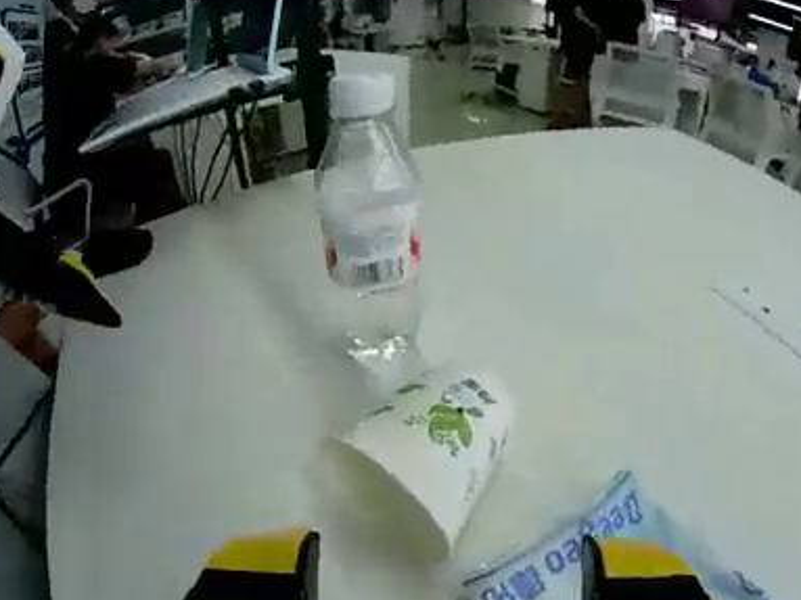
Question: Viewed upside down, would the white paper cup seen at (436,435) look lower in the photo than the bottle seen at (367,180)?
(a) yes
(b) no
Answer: (b) no

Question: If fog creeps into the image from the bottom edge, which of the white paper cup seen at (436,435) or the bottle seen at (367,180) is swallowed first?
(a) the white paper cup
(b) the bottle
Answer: (a) the white paper cup

